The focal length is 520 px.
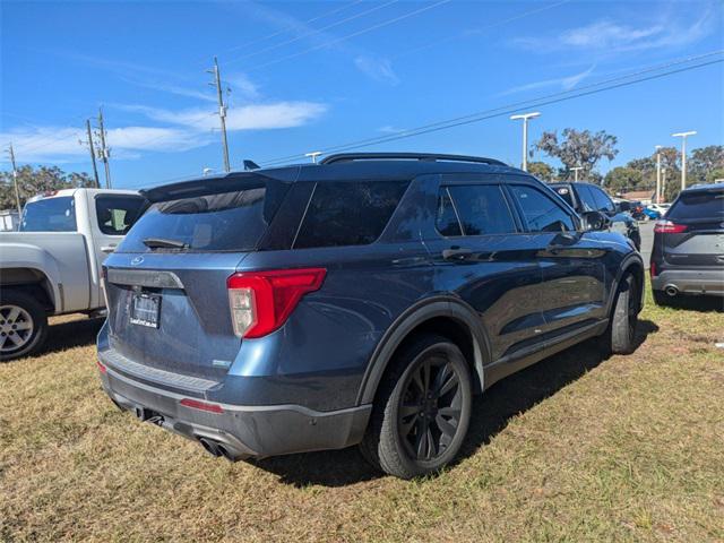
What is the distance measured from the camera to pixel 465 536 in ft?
8.32

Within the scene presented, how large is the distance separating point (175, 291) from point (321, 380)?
0.87 meters

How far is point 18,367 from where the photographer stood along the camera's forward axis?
5.53 metres

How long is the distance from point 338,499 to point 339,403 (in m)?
0.71

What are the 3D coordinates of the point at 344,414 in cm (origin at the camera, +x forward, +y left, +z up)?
(255, 9, -70)

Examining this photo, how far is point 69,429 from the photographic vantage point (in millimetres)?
3918

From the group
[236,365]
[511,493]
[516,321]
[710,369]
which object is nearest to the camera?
[236,365]

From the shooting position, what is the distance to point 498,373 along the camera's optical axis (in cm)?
351

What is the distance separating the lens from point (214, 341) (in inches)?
96.8

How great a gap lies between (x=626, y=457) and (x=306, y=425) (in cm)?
204

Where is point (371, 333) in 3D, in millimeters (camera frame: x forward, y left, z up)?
(2598, -48, -305)

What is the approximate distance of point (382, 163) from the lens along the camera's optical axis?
3.09 meters

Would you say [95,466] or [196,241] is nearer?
[196,241]

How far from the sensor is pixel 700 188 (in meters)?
6.45

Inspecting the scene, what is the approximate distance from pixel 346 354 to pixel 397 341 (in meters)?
0.33

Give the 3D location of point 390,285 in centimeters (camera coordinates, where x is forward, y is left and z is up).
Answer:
(272, -15, -7)

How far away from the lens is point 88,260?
241 inches

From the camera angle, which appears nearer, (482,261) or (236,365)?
(236,365)

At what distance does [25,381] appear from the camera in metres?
5.03

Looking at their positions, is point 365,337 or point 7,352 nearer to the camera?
point 365,337

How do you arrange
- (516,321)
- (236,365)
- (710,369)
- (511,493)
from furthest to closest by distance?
1. (710,369)
2. (516,321)
3. (511,493)
4. (236,365)

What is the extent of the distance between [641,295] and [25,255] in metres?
6.63

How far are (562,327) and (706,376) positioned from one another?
144cm
